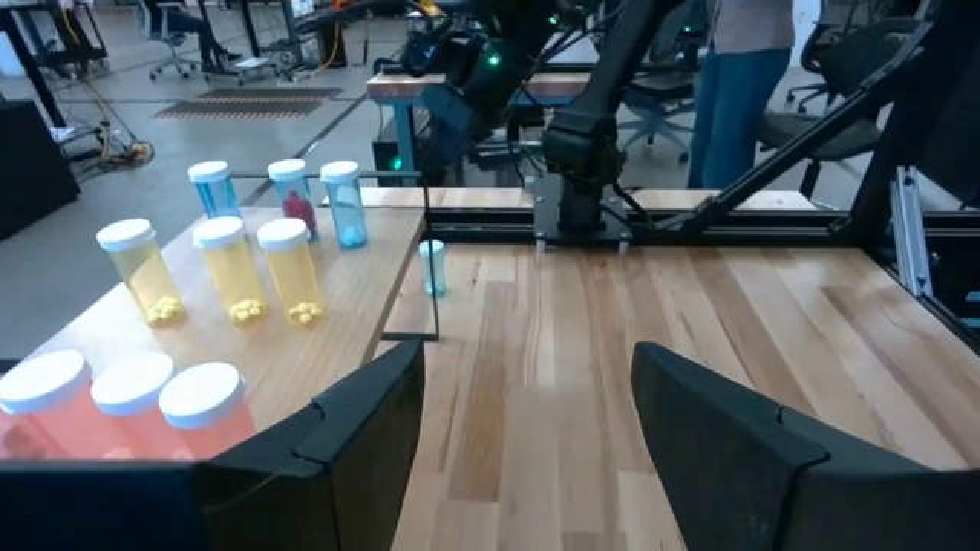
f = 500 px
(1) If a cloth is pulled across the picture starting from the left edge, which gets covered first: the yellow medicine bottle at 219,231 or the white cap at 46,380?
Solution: the white cap
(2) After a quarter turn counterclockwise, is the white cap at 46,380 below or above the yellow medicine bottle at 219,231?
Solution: below
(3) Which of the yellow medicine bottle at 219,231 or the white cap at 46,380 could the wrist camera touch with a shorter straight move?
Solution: the white cap
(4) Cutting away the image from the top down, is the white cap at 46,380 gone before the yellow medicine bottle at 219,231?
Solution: no
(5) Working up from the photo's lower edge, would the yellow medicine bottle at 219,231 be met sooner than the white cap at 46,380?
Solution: no
